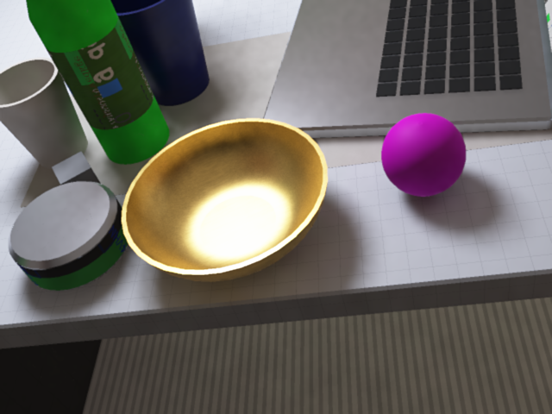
**Question:** Distance of the ball at [423, 154] from camera < 900 mm?
(A) No (B) Yes
**Answer:** (B) Yes

**Question:** Distance of the bowl at [226, 199] from camera < 1000 mm?
(A) Yes (B) No
**Answer:** (A) Yes

**Question:** Distance of the can at [69, 235] from camera < 300 mm?
(A) Yes (B) No
**Answer:** (B) No

